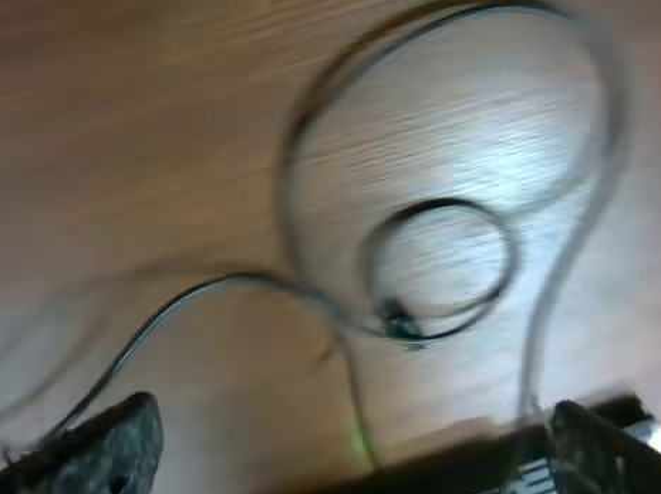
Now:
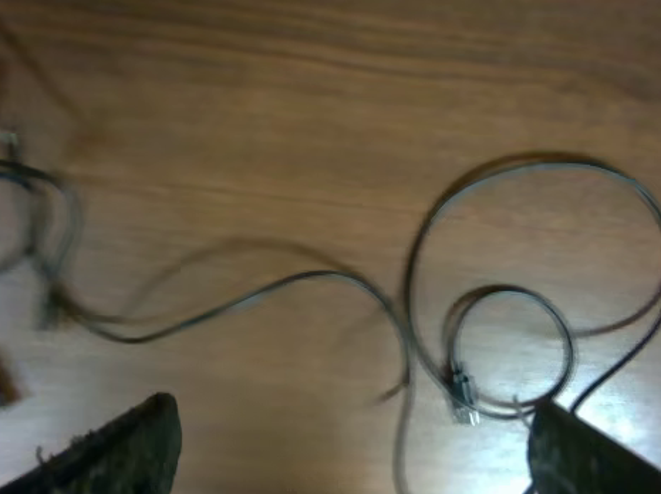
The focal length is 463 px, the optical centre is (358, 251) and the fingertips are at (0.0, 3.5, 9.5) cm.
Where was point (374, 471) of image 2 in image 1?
[339, 417]
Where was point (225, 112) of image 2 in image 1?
out of view
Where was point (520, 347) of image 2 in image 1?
[453, 257]
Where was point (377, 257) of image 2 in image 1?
[247, 238]
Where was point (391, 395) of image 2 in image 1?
[330, 353]
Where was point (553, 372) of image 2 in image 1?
[497, 265]
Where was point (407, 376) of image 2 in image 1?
[337, 335]
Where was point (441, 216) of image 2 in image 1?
[300, 160]
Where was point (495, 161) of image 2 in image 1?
[346, 51]
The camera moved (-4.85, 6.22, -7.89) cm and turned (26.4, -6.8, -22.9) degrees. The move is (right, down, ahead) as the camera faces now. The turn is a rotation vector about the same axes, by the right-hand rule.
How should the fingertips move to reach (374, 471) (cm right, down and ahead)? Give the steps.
In image 1: (339, 417)
Lens distortion: small
Without the rotation = (339, 417) rotated by (-26.4, 6.8, 22.9) degrees = (260, 703)
Disparity in y = 703 - 471 = 232 px
Pixels from centre = 703 - 251 = 452 px
Depth = (focal length * move down - pixels from centre * move ahead) / disparity = (463 * 6.22 - 452 * (-7.89)) / 232 = (2879.86 - (-3566.28)) / 232 = 6446.14 / 232 = 27.8 cm
Right of the camera: about 1.0 cm
Down from the camera: about 13.4 cm
From the fingertips = (right, down, depth) - fingertips = (1.0, 13.4, 27.8) - (0.0, 3.5, 9.5) = (1.0, 9.9, 18.3) cm
If I closed now, would that point be between the fingertips? no
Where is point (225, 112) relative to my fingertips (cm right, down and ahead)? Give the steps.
In image 1: out of view, so can't triangulate
Depth: about 25.1 cm
Right of the camera = (x - centre x) * depth / focal length = (225 - 358) * 25.1 / 463 = -7.2 cm
Down from the camera = (y - centre y) * depth / focal length = (112 - 251) * 25.1 / 463 = -7.5 cm
From the fingertips = (right, down, depth) - fingertips = (-7.2, -7.5, 25.1) - (0.0, 3.5, 9.5) = (-7.2, -11.0, 15.6) cm
If I closed now, would that point be between the fingertips? no
